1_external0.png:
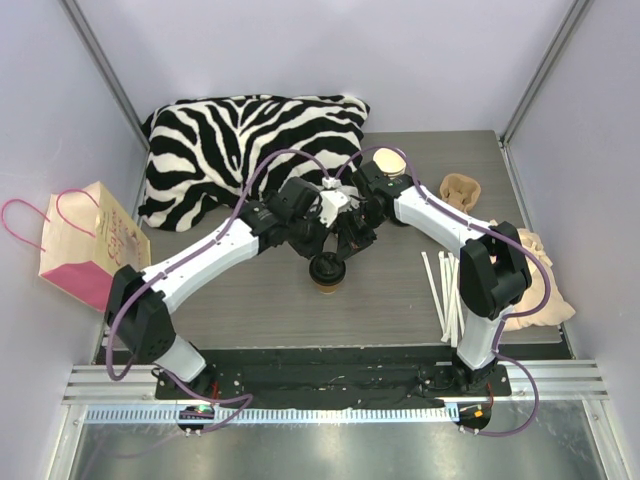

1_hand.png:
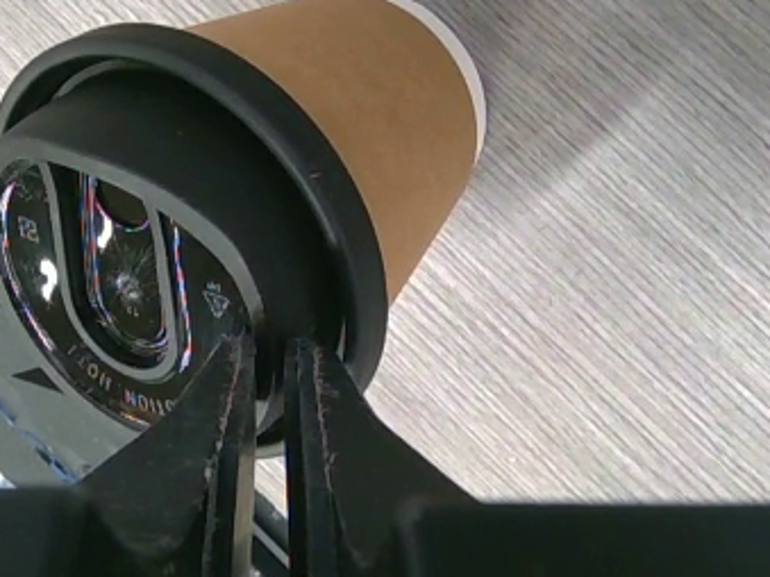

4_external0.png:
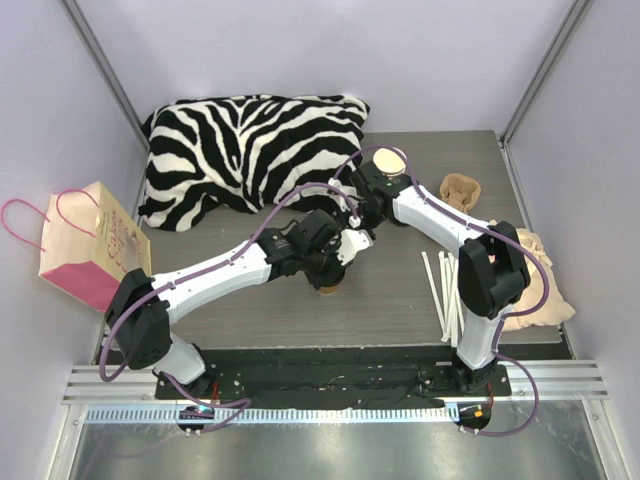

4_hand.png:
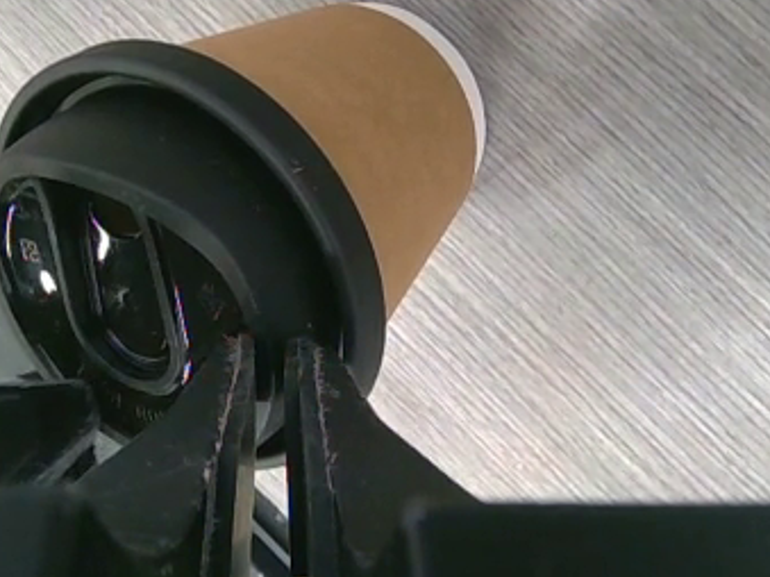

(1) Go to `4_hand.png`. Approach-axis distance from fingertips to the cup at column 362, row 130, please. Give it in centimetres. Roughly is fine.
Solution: 3 cm
